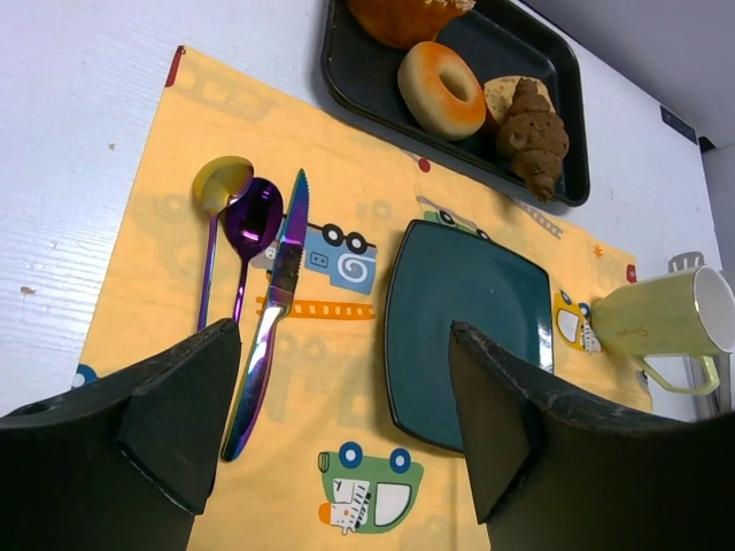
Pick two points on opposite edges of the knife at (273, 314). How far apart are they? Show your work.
Real size ≈ 20.1 cm
Opposite edges: (233, 459), (308, 189)
Size in pixels = √((308 - 233)² + (459 - 189)²) = 280 px
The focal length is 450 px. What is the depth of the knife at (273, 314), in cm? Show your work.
Depth = focal length · real size / size in pixels = 450 · 20.1 / 280 = 32.3 cm
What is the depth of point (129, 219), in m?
0.286
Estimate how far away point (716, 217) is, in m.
0.775
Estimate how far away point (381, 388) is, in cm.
34.6
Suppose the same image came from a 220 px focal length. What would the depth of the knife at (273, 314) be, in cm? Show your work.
Depth = focal length · real size / size in pixels = 220 · 20.1 / 280 = 15.8 cm
